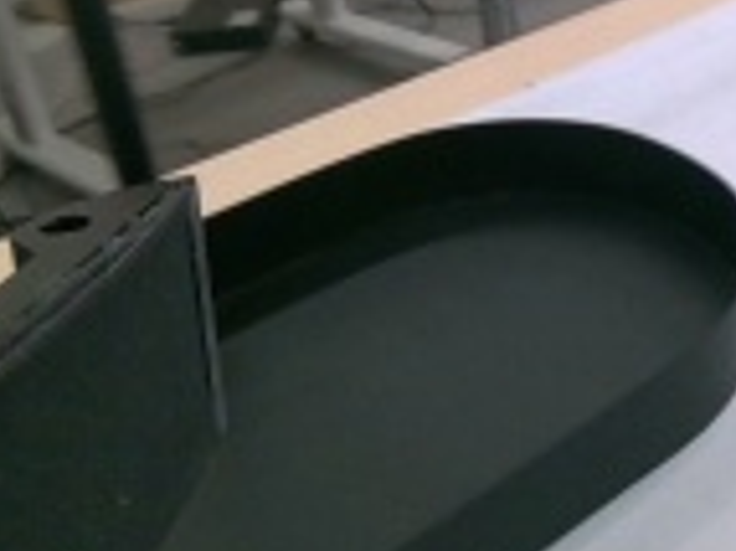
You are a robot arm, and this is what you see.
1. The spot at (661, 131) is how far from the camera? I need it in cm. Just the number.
42.6
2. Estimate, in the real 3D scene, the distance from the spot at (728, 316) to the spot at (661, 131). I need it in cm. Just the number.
16.3
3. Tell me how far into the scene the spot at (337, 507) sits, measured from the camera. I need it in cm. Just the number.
29.5
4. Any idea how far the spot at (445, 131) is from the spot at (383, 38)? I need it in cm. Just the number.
173.4
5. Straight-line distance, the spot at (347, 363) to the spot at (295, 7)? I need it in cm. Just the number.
212.4
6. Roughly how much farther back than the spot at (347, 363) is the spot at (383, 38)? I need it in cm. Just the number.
173.6
